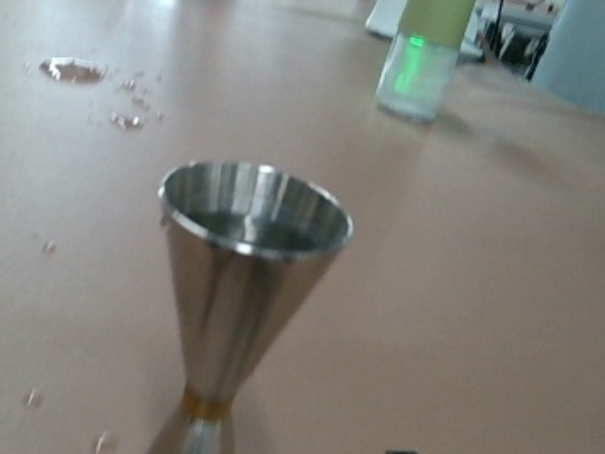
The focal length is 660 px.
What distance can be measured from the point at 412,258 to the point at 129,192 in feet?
0.615

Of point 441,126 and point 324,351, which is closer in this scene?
point 324,351

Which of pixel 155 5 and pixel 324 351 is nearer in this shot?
pixel 324 351

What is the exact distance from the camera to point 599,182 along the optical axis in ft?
2.320

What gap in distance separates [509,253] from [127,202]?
0.270 metres

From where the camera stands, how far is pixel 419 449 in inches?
10.83

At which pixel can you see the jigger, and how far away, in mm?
[231,329], 162 mm

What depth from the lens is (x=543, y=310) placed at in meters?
0.418

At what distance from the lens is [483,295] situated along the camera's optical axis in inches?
16.29

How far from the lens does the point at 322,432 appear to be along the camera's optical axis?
0.268 m

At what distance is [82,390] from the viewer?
0.819ft

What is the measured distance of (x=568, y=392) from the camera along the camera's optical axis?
13.53 inches

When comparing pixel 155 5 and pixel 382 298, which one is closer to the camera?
pixel 382 298

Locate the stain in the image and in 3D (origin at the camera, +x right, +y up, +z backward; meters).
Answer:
[73, 71], at (-0.218, 0.148, -0.606)

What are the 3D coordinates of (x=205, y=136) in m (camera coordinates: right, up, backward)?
(-0.081, 0.075, -0.539)

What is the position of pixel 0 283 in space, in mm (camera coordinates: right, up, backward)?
(-141, -27, -294)

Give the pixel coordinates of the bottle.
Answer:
(441,4)

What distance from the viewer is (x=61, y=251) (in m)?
0.332

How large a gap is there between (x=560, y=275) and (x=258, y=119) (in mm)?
294

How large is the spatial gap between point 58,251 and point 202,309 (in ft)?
0.659
